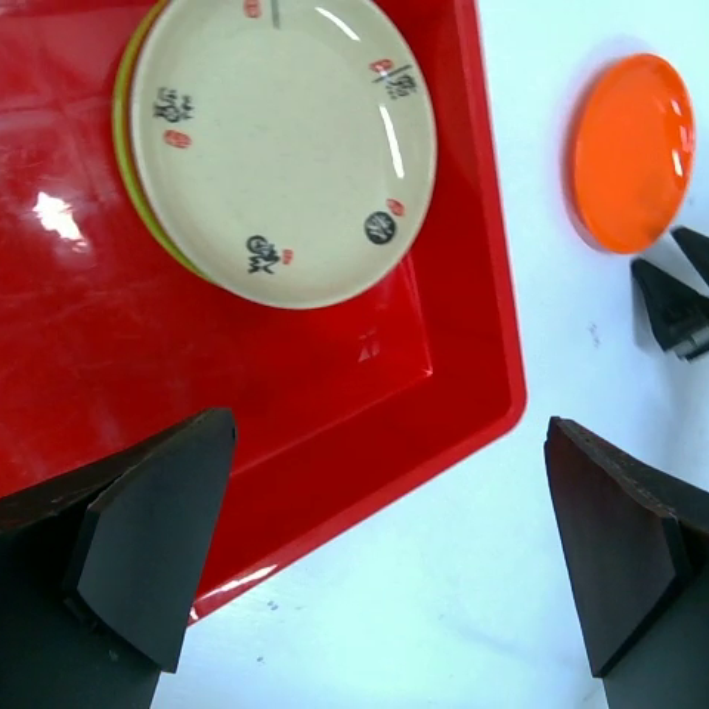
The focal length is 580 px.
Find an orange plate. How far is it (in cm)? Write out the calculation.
Position in the image: (634, 139)
Edges: (632, 56), (632, 251)
Size in pixels = 251 - 56 = 195 px
True size ≈ 14.9 cm
Distance = focal length × true size / size in pixels = 580 × 14.9 / 195 = 44.3 cm
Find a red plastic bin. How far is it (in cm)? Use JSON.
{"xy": [81, 343], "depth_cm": 27.5}
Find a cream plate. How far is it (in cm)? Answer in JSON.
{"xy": [282, 126], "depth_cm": 26.8}
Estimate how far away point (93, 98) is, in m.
0.253
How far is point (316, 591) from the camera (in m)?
0.404
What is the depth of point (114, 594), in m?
0.092
